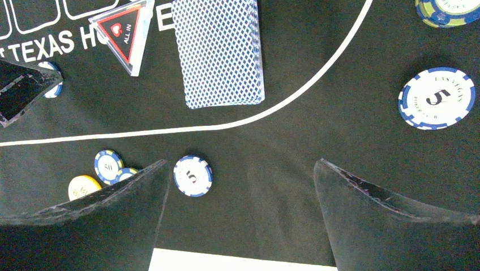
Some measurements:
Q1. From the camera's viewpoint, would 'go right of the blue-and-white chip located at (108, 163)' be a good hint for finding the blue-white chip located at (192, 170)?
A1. yes

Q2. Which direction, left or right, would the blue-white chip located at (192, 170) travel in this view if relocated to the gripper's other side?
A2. right

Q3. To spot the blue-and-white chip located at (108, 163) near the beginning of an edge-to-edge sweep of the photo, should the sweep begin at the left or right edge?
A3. left

